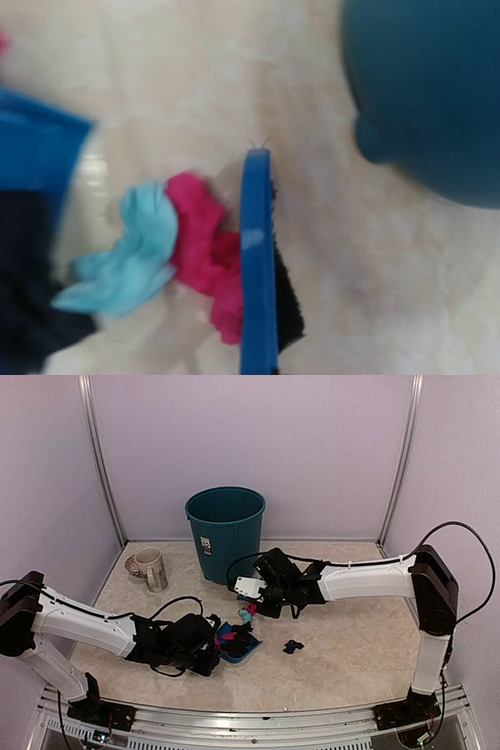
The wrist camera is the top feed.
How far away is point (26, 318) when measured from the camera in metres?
0.14

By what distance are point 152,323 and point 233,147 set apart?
0.09m

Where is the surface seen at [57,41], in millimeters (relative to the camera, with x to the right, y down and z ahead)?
(-83, -65, 160)

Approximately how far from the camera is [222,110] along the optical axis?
197mm

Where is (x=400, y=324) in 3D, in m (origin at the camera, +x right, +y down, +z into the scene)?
(0.101, 0.089, 0.243)

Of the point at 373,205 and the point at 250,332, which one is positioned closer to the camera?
the point at 250,332

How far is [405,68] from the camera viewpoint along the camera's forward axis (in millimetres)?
178

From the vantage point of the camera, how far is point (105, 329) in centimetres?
15.8

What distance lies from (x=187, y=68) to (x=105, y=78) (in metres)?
0.04

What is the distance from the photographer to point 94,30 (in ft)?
0.55

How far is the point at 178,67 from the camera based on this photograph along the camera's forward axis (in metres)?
0.19

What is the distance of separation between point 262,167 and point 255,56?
0.301 ft

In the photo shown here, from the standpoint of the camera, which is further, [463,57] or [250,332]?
[463,57]

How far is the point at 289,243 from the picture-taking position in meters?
0.21

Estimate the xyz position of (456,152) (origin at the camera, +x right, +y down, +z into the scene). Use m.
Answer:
(0.103, -0.017, 0.182)

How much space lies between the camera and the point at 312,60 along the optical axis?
0.23 m

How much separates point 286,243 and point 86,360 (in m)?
0.11

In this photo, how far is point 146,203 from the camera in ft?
0.54

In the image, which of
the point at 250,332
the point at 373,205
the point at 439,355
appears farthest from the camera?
the point at 439,355

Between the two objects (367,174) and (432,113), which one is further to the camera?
(367,174)

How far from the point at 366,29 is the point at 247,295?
0.15 metres

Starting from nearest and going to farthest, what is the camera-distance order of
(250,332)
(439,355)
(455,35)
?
(250,332), (455,35), (439,355)

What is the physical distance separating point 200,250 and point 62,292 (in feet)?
0.20
